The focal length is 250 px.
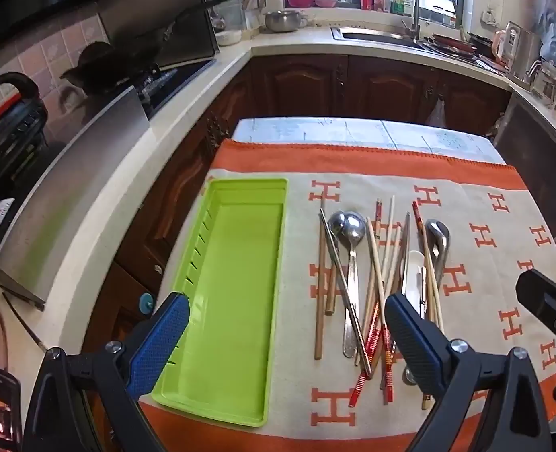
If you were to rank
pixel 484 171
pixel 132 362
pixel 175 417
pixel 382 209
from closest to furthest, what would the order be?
pixel 132 362 → pixel 175 417 → pixel 382 209 → pixel 484 171

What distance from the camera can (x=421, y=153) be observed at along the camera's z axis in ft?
1.370

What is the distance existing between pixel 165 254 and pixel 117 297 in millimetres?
144

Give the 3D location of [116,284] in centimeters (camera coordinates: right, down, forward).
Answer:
(-23.4, 8.5, 29.7)

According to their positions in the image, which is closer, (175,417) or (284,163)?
(175,417)

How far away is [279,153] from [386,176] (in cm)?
19.9

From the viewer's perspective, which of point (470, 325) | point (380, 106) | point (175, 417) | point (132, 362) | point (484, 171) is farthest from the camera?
point (380, 106)

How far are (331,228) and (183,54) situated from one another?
31.17 inches

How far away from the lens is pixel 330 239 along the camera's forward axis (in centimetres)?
31.4

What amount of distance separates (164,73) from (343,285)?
74.0 cm

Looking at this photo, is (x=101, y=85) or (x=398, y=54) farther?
(x=398, y=54)

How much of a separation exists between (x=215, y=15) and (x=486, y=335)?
1.265m

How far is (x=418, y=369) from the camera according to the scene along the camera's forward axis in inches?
2.68

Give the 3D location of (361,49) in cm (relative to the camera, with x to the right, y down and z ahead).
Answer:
(28.5, -61.5, 66.4)

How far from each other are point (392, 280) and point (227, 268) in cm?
20.9

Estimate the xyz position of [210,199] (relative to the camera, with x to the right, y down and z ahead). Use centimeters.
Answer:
(-9.8, -3.8, 34.9)

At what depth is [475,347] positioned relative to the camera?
20.3 centimetres

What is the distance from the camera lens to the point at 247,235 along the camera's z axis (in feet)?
1.116

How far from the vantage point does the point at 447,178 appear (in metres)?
0.375

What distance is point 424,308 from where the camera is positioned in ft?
0.801

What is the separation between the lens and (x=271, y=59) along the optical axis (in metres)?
0.754

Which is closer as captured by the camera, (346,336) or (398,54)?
(346,336)

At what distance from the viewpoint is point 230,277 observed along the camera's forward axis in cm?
30.3
